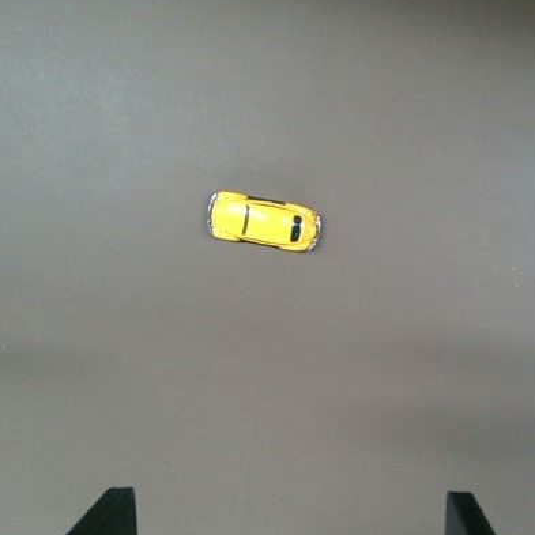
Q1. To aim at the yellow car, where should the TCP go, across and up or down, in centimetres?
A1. 7.3 cm to the left / 11.0 cm up

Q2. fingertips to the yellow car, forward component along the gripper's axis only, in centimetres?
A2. 36.4 cm

